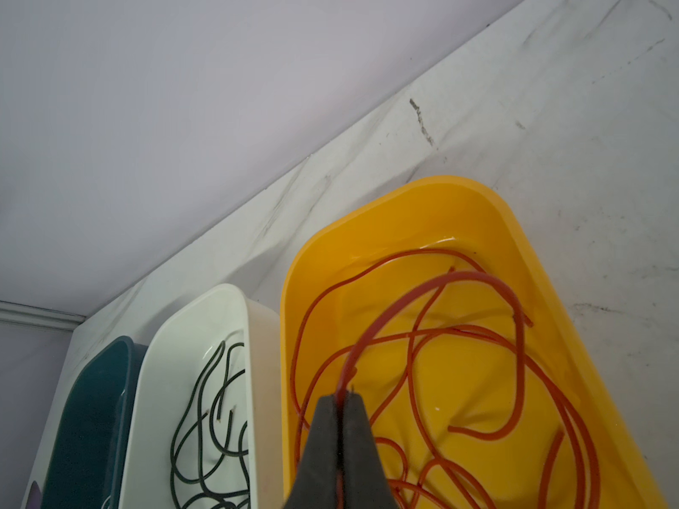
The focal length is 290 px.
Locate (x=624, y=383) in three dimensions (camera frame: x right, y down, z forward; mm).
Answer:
(151, 63, 154)

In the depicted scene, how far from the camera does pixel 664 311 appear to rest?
0.504 feet

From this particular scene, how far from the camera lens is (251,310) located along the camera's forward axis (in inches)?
9.67

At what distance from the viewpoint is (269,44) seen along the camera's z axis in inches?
11.22

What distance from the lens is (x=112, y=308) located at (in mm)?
570

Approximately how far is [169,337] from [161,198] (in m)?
0.217

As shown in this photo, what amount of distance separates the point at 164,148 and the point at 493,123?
0.376 metres

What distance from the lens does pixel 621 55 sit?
0.205 meters

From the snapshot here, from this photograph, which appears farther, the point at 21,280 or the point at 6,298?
the point at 6,298

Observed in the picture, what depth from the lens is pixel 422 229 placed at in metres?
0.220

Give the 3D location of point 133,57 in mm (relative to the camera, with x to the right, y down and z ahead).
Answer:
(-203, -183, 275)

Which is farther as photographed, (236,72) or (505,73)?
(236,72)

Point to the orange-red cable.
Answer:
(477, 275)

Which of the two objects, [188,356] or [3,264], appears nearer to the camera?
[188,356]

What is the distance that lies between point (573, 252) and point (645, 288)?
0.119ft

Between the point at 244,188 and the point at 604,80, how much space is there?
1.343 ft

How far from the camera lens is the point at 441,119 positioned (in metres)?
0.275

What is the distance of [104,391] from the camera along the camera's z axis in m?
0.404
